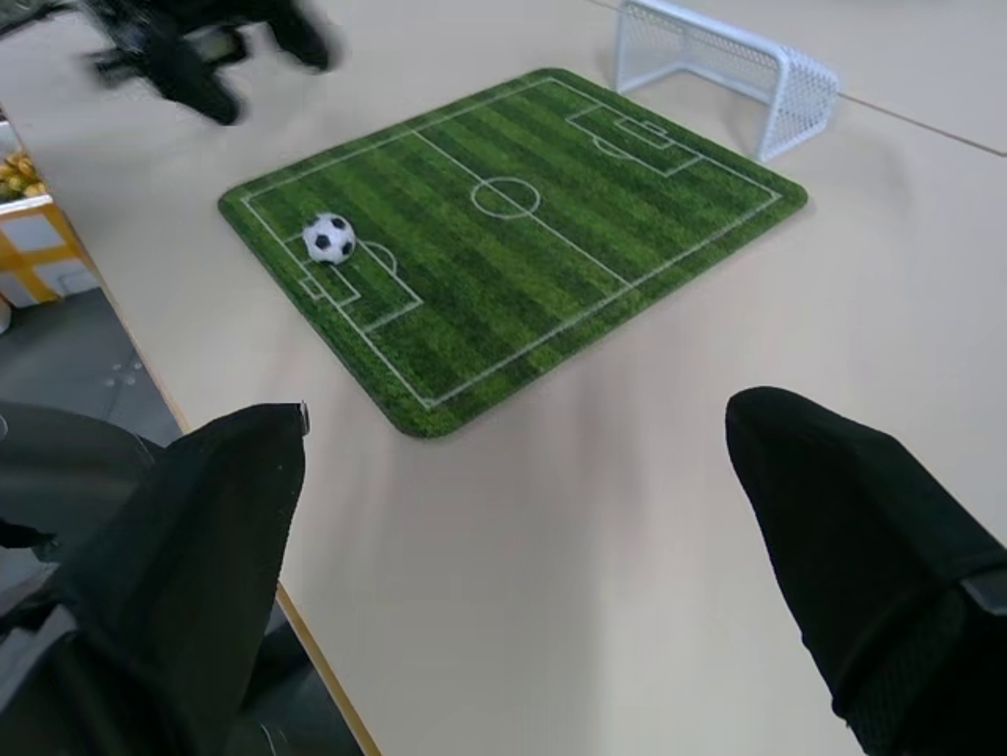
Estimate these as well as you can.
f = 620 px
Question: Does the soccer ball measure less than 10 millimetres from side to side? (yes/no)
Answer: No.

